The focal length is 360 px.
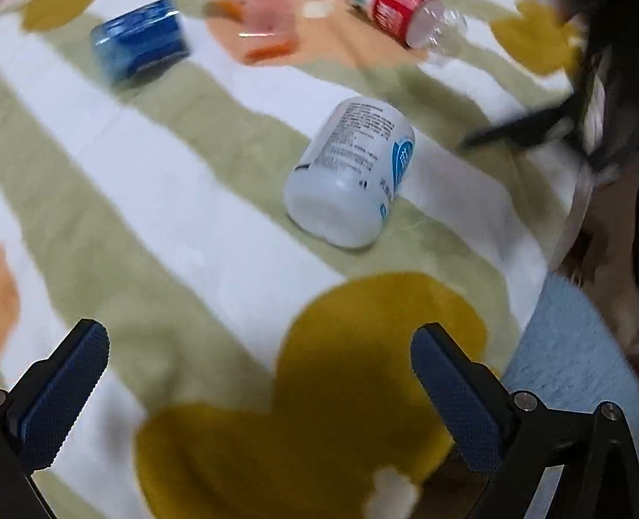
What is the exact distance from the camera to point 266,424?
169mm

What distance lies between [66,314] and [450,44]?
1.381ft

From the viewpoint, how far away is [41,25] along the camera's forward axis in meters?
0.297

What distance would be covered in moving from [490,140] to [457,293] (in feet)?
0.347

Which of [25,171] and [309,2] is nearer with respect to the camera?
[25,171]

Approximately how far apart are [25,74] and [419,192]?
441 mm

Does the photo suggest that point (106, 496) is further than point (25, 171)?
No

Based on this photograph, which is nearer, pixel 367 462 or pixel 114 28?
pixel 367 462

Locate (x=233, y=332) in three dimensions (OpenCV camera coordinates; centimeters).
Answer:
(-4.5, 4.0, 18.9)

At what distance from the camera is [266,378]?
17.9 centimetres

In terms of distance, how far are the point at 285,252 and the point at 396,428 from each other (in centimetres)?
12.1

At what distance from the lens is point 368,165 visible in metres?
0.192

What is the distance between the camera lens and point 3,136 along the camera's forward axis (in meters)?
0.244

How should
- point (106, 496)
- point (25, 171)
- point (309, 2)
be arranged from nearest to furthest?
point (106, 496) → point (25, 171) → point (309, 2)

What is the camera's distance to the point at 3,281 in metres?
0.183

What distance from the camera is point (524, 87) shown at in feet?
1.016

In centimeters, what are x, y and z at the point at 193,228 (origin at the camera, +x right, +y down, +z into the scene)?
(-7.9, -1.9, 21.6)

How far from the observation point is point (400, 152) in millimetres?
209

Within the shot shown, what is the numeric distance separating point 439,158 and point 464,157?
2.2 centimetres

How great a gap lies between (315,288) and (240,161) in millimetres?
107

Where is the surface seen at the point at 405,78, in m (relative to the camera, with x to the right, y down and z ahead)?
(0.081, -0.156, 0.283)

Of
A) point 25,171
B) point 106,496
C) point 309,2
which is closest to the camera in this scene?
point 106,496

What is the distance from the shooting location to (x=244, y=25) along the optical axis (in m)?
0.293
